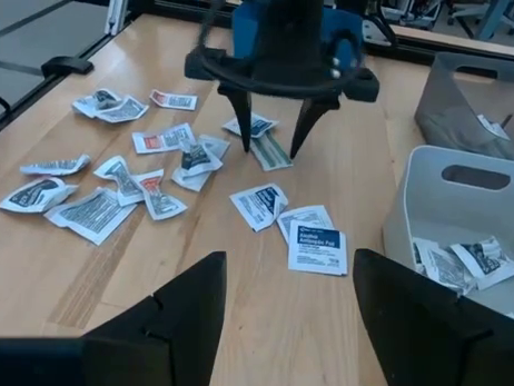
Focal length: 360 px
### Quick one: left or right to back the gripper off from the white packet at [46, 193]? Format: JSON
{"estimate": "right"}

### After a forward step of 30 cm, would the gripper's fingertips sit beyond the white packet at [46, 193]? Format: JSON
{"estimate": true}

